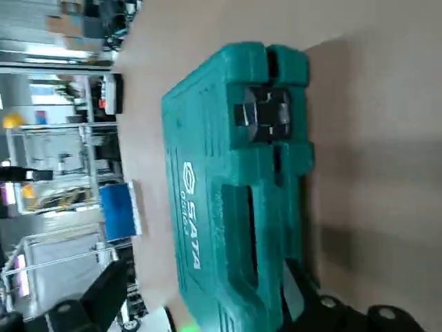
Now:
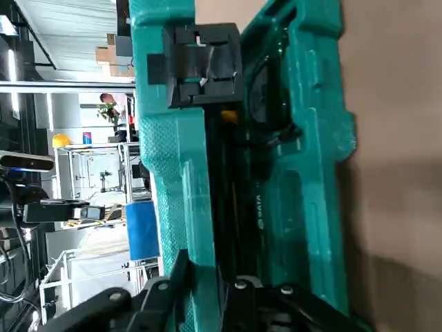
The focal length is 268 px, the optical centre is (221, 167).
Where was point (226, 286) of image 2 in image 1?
on the gripper
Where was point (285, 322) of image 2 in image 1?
on the gripper
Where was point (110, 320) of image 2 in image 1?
on the gripper
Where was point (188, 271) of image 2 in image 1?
on the gripper
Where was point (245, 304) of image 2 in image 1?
on the gripper
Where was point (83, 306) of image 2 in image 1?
on the gripper
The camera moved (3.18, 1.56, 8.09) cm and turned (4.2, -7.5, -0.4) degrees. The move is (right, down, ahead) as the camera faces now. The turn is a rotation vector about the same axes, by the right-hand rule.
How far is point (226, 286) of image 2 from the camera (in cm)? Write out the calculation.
In image 1: it moves with the camera, so can't triangulate
Depth ≈ 10.8 cm
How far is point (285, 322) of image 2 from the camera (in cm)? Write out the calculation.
In image 1: it moves with the camera, so can't triangulate
Depth ≈ 9.6 cm
